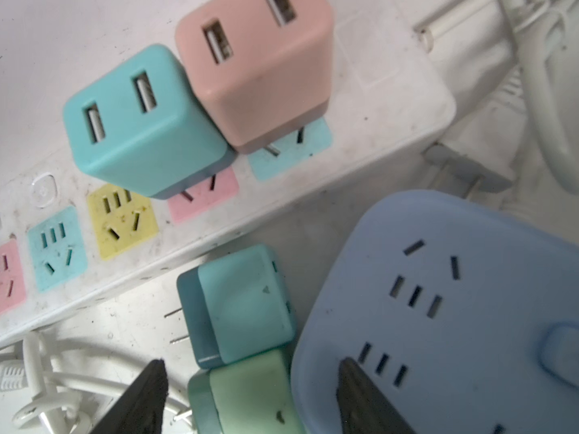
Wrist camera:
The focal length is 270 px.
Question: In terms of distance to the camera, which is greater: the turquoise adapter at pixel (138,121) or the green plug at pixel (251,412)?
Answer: The green plug.

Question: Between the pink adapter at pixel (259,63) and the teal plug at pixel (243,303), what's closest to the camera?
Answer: The pink adapter.

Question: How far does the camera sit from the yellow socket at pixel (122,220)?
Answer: Approx. 0.121 m.

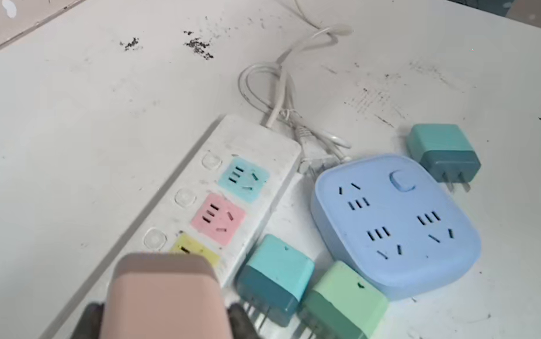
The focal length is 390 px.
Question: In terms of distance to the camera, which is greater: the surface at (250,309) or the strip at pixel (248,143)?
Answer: The strip at pixel (248,143).

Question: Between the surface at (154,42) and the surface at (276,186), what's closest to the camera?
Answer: The surface at (276,186).

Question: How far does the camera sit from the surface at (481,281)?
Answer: Approx. 0.362 m.

